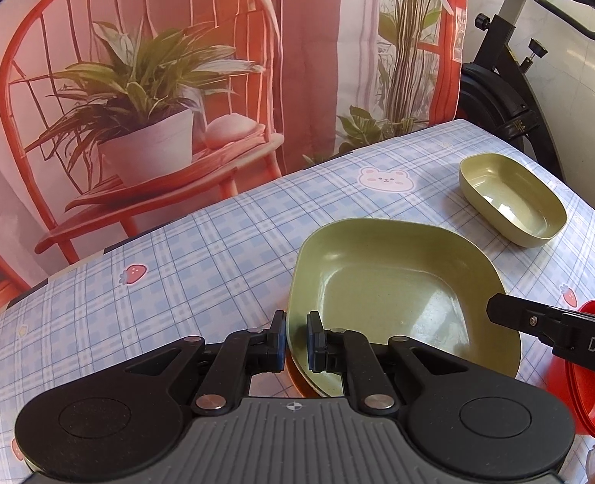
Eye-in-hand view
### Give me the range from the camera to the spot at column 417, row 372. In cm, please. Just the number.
6.9

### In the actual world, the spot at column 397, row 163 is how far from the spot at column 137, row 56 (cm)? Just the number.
36.6

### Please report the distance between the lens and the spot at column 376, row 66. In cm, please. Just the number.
46.5

